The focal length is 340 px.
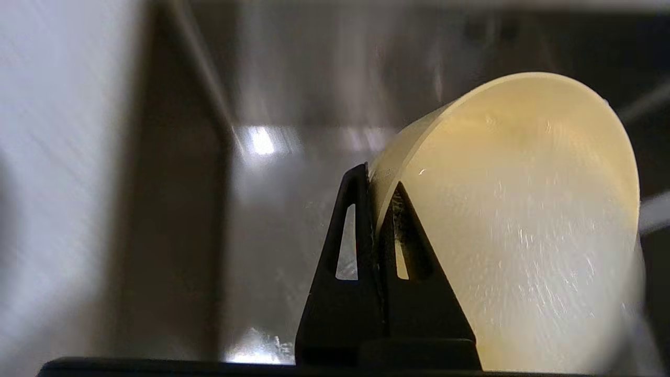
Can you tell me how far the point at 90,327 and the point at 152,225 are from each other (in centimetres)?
5.9

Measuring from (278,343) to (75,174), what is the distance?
9.20 inches

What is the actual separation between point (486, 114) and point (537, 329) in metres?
0.096

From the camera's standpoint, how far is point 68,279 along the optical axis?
147 millimetres

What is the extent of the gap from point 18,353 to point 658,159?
0.497m

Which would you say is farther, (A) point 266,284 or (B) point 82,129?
(A) point 266,284

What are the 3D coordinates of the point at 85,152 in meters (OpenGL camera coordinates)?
(-0.120, 0.020, -0.163)

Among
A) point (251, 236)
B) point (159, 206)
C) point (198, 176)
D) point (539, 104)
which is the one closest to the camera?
point (539, 104)

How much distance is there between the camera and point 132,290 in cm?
16.5

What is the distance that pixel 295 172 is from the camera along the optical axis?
0.365 meters

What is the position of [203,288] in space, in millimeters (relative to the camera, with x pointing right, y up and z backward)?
(-103, -75, -268)

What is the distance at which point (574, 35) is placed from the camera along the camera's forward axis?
244 millimetres

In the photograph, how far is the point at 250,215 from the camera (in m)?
0.348

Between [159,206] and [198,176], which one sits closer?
[159,206]

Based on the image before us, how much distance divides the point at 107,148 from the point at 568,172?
0.218 metres

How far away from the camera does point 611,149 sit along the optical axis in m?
0.142

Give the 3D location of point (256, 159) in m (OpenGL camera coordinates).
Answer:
(-0.082, 0.036, -0.362)

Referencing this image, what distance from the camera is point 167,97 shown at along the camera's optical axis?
20.9 centimetres

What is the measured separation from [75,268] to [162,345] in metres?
0.074

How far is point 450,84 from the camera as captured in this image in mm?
302

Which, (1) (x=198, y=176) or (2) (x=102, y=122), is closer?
(2) (x=102, y=122)

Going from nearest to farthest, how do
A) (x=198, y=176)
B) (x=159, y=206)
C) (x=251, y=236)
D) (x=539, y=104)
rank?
(x=539, y=104) < (x=159, y=206) < (x=198, y=176) < (x=251, y=236)

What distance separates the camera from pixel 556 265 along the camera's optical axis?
0.500 feet
